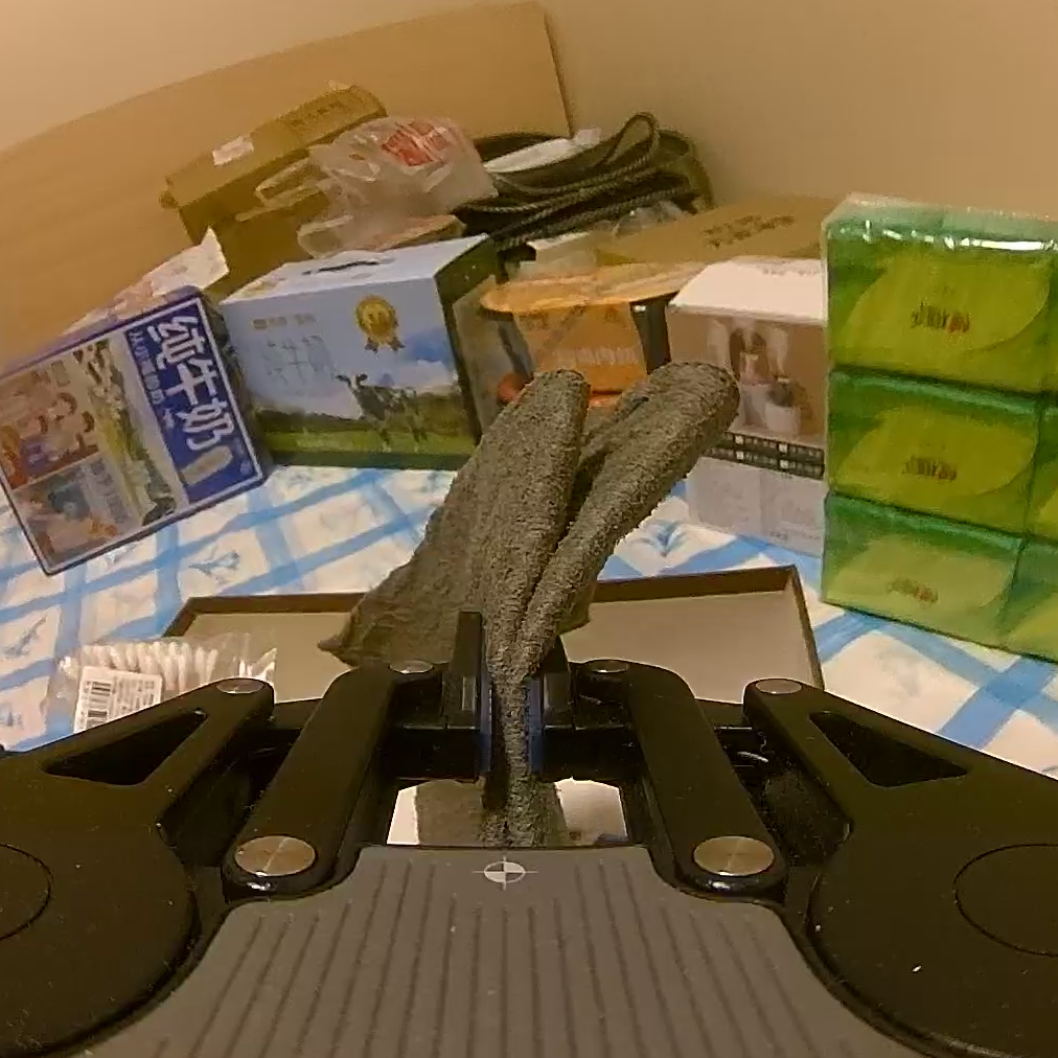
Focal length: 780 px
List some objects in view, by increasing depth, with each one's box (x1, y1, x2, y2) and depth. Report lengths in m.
green tissue pack: [824, 198, 1051, 393]; 0.357 m
open cardboard box: [165, 567, 822, 702]; 0.374 m
green tissue pack: [827, 370, 1040, 532]; 0.384 m
green tissue pack: [821, 492, 1020, 645]; 0.417 m
white box: [668, 258, 828, 554]; 0.483 m
blue milk box: [220, 236, 510, 467]; 0.741 m
brown cardboard box: [596, 197, 837, 264]; 1.043 m
white plastic bag: [297, 117, 493, 257]; 1.163 m
brown cardboard box: [164, 87, 385, 288]; 1.245 m

